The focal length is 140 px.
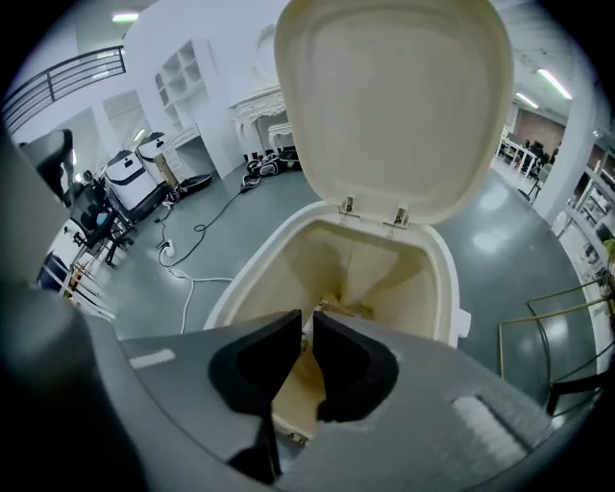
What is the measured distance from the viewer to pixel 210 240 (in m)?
0.834

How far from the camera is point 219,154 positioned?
149.1 centimetres

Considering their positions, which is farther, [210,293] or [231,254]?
[231,254]

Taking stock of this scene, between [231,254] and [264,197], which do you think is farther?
[264,197]

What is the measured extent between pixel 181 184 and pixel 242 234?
5.101ft

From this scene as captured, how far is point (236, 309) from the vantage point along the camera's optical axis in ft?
0.496

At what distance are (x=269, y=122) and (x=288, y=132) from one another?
0.429 metres

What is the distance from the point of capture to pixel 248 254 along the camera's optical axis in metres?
0.712

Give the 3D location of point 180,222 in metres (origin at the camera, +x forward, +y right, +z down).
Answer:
(1.087, -1.173, -0.171)

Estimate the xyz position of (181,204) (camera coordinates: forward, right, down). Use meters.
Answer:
(1.362, -1.477, -0.432)

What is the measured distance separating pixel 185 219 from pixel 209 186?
1.975ft

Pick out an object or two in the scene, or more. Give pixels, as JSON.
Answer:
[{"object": "container", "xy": [293, 399]}, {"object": "raised lid", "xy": [394, 97]}]

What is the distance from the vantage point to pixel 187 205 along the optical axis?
1.291 metres

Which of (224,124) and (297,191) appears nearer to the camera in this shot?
(297,191)

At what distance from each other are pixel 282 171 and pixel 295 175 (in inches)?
7.53

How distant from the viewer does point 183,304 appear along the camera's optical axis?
21.93 inches

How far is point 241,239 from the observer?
2.599ft

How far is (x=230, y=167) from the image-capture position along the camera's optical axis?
1.703 metres
